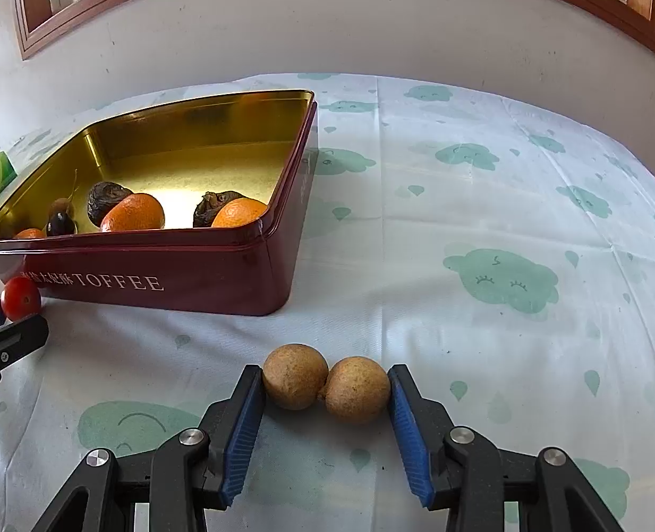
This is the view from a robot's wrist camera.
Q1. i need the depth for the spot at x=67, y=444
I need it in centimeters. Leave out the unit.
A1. 10

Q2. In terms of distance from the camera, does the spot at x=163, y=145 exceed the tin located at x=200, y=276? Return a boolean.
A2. True

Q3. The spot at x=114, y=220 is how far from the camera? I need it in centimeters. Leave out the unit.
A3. 15

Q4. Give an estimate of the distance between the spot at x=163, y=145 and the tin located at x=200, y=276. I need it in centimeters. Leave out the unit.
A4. 22

